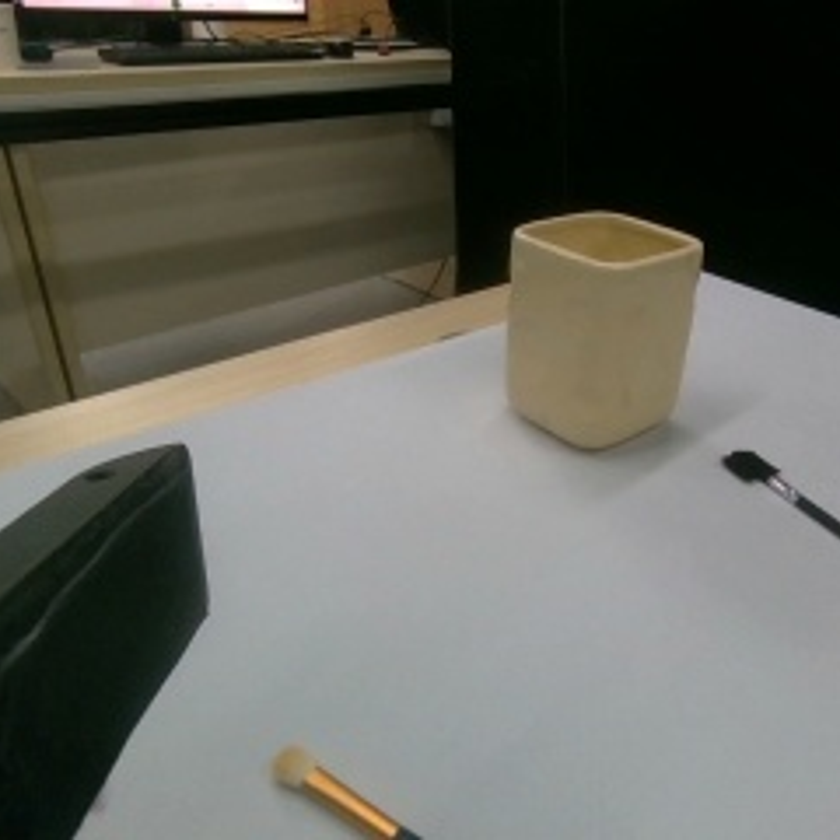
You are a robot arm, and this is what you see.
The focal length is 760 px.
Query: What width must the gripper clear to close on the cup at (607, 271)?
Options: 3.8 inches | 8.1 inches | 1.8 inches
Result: 3.8 inches
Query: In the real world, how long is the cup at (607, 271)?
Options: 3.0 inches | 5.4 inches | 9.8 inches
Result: 5.4 inches
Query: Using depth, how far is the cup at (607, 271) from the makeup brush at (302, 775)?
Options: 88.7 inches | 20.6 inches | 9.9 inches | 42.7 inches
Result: 9.9 inches
